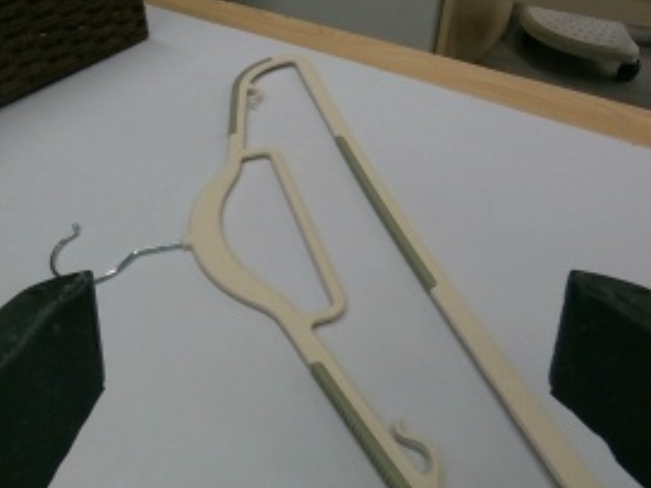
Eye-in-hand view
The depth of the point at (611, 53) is 165.2 cm.
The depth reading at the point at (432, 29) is 147.2 cm.
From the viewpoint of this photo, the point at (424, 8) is 144.7 cm away.
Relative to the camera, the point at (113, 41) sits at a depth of 46.9 cm.
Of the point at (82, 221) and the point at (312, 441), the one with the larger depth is the point at (82, 221).
